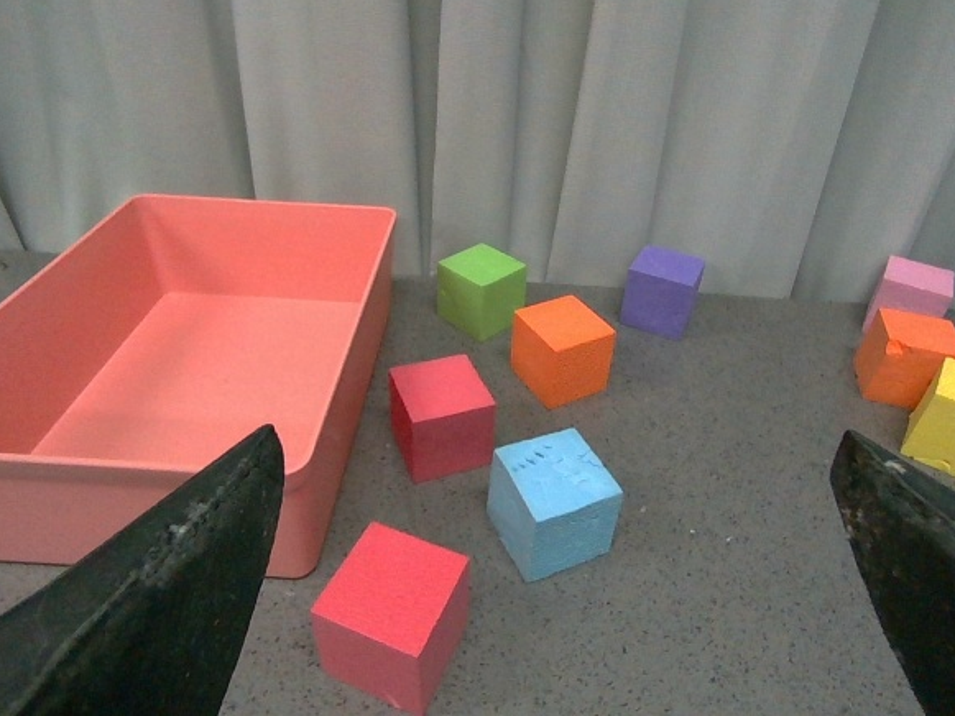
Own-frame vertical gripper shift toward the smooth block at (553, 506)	down
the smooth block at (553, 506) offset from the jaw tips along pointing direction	19.6 centimeters
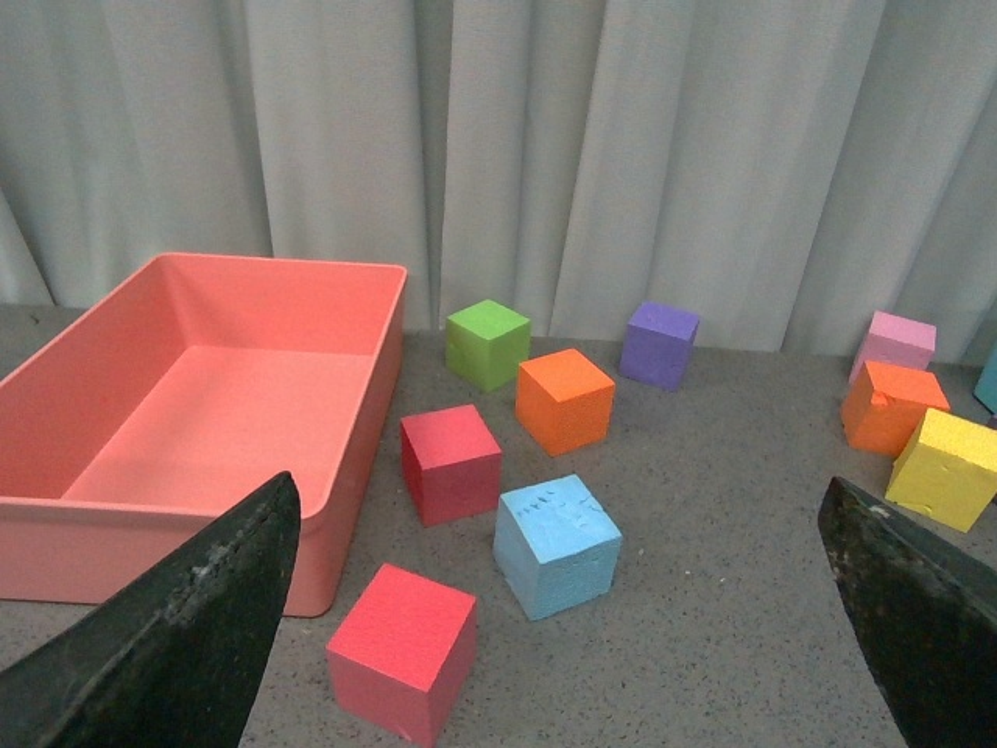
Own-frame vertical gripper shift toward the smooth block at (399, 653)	down
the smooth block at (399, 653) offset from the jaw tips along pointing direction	12.5 centimeters
